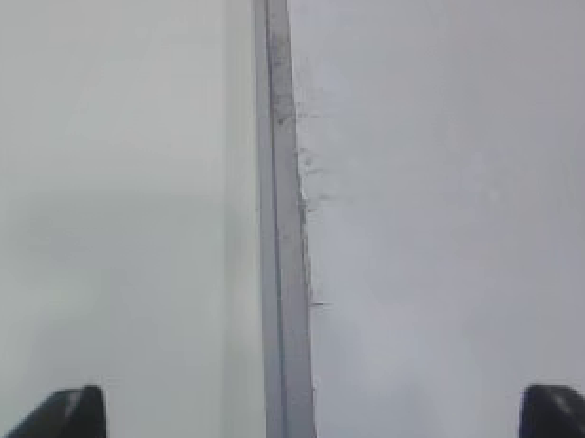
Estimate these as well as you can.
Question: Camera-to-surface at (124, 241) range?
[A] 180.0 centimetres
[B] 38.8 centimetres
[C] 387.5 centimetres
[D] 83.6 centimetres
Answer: [B]

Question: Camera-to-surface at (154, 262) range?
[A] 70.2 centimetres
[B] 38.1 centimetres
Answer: [B]

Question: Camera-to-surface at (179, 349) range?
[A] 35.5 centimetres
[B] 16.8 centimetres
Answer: [A]

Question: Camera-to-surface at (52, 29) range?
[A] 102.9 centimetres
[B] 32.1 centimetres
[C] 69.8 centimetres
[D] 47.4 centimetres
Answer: [D]

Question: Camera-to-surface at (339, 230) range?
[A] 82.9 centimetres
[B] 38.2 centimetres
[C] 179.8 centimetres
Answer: [B]

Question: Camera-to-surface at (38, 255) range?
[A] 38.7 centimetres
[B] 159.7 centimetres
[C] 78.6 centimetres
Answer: [A]

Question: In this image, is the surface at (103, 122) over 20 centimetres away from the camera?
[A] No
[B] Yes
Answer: [B]

